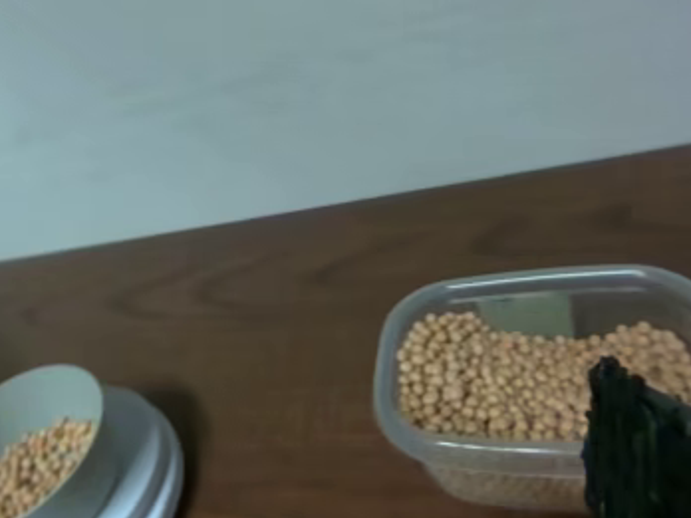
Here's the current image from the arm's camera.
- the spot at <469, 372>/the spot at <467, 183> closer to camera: the spot at <469, 372>
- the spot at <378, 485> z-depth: 38 cm
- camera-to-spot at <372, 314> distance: 49 cm
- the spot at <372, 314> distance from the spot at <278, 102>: 21 cm
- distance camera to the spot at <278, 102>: 56 cm
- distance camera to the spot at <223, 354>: 50 cm
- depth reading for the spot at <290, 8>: 51 cm
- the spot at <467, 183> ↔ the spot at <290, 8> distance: 22 cm
